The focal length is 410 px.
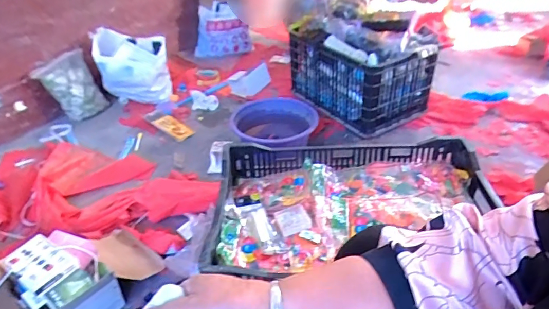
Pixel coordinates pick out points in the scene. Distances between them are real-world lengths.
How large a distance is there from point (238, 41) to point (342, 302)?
2.35 m

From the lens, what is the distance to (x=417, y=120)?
1538 millimetres

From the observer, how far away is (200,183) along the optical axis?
49.53 inches

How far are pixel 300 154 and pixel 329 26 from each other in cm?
66.1

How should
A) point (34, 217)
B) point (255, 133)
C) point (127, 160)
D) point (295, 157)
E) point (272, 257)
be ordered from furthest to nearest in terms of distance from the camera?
1. point (255, 133)
2. point (127, 160)
3. point (34, 217)
4. point (295, 157)
5. point (272, 257)

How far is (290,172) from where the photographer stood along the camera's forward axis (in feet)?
3.38

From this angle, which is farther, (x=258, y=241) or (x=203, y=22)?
(x=203, y=22)

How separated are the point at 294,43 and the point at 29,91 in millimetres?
1072

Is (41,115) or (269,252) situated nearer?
(269,252)

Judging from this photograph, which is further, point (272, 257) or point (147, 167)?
point (147, 167)

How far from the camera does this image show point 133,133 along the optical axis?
1.60 metres

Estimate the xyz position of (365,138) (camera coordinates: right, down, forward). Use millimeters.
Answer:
(324, -56, 1449)

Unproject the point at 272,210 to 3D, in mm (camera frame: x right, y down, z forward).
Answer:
(-4, 124, 898)

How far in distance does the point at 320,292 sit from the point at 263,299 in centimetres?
4.6

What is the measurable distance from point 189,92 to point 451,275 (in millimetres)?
1726

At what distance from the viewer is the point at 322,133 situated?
4.799ft

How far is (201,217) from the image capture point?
110.7 centimetres

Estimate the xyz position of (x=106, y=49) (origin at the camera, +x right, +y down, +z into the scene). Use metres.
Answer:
(-0.758, -0.475, 1.835)

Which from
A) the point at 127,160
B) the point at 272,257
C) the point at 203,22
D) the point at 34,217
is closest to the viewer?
the point at 272,257

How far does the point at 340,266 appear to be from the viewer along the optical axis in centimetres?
35.3

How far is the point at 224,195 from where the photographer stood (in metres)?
0.94

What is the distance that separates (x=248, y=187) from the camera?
3.295ft

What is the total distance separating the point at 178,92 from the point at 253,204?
116.0 centimetres
